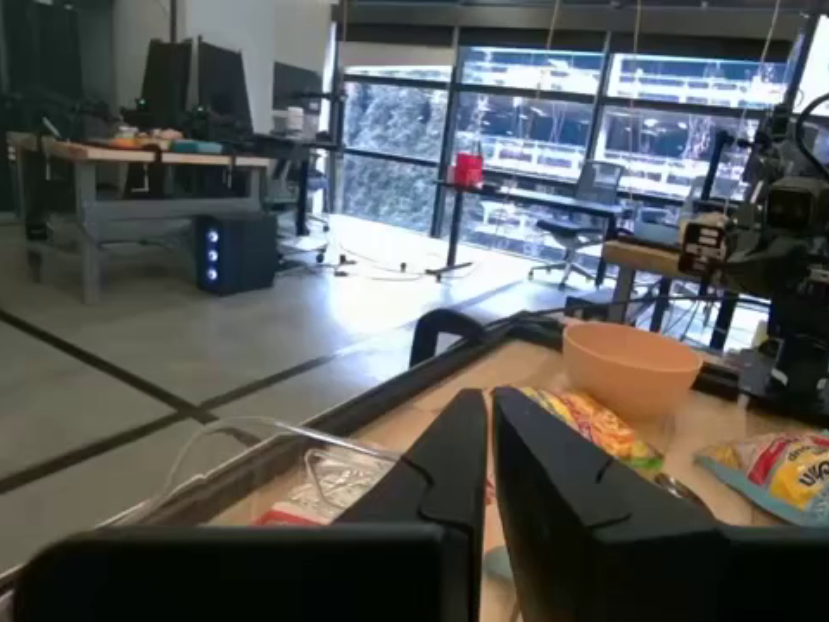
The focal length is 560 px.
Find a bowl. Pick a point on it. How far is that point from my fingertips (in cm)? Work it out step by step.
Where the fingertips would meet: at (495, 414), depth ≈ 11.0 cm
Bowl: at (653, 380), depth ≈ 56.0 cm
Forward = object depth − fingertip depth = 56.0 − 11.0 = 45.0 cm
Right of the fingertips ≈ 20.0 cm
Down from the fingertips ≈ 4.5 cm
Distance = √(forward² + right² + down²) = √(45.0² + 20.0² + 4.5²) = 49.4 cm
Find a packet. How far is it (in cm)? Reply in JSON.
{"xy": [803, 474], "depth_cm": 44.8}
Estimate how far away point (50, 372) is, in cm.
239.6
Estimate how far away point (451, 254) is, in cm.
512.0
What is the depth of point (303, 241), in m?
5.21
